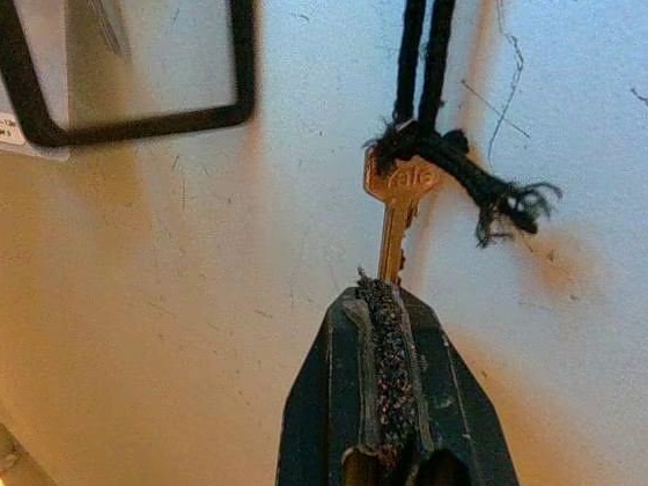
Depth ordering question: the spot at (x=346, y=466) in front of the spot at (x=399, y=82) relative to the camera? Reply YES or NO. YES
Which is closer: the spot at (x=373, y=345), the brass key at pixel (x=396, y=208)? The spot at (x=373, y=345) is closer to the camera.
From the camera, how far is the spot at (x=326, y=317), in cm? Its depth is about 9.0 centimetres.
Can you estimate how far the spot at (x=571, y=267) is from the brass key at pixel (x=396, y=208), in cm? About 4.5 centimetres, straight-line.
